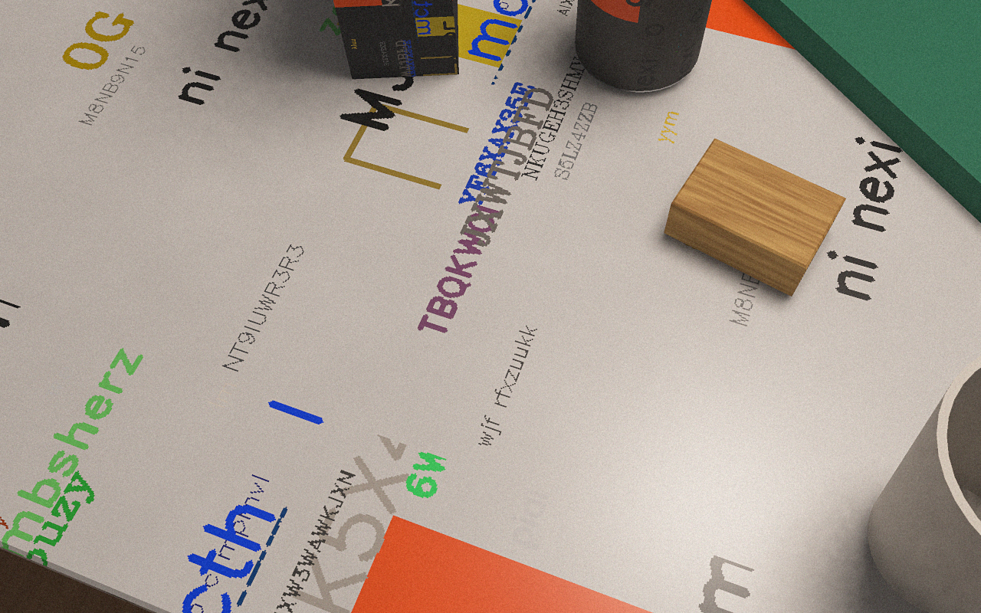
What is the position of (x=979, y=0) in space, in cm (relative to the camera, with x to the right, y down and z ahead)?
(26.5, -16.6, 49.8)

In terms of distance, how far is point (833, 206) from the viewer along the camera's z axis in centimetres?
41.0

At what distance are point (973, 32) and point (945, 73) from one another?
0.035 m

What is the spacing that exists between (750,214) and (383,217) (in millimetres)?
172

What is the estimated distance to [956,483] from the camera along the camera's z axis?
0.896 feet

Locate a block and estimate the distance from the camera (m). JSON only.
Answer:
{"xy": [752, 215], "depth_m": 0.409}

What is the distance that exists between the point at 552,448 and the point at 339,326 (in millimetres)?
113

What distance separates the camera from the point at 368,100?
48.2cm

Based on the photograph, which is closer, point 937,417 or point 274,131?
point 937,417

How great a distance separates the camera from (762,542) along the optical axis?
0.367 m

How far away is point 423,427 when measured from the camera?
1.297 feet

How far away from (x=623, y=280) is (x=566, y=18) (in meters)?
0.167

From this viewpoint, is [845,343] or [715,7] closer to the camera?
[845,343]

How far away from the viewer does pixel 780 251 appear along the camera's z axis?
40.0 centimetres

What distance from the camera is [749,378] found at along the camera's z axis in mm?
401

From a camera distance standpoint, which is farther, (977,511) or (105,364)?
(105,364)

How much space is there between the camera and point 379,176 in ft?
1.506

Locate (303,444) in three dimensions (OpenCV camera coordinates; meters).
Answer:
(-0.080, 0.059, 0.393)
